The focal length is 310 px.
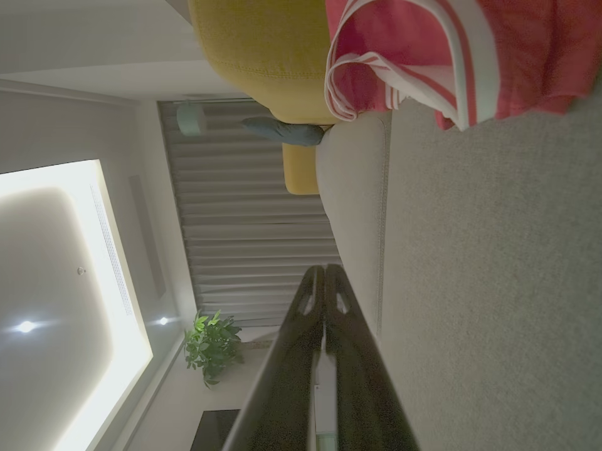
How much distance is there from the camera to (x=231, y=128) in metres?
3.763

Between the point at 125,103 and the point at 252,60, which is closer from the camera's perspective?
the point at 252,60

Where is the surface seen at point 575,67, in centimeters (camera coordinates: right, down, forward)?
(10.4, -6.1, 11.1)

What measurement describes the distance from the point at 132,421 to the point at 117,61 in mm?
3141

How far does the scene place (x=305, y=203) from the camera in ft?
13.039

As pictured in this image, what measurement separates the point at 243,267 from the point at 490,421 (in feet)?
13.550

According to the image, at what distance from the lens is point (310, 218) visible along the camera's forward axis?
13.176ft

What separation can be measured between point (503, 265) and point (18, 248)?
2790 millimetres

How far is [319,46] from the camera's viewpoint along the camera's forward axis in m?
0.500

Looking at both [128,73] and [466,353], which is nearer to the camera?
[466,353]

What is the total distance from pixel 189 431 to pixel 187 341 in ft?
3.634

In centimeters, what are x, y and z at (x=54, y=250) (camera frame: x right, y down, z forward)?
(-184.8, 18.8, 239.1)

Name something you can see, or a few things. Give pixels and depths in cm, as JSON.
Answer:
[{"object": "potted plant", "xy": [211, 344], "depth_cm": 352.4}]

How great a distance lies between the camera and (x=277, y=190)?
3937mm

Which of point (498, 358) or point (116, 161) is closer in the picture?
point (498, 358)

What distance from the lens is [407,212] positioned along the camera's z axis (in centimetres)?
31.0

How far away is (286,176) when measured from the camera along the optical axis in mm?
3015

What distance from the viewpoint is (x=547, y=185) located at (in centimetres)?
13.5
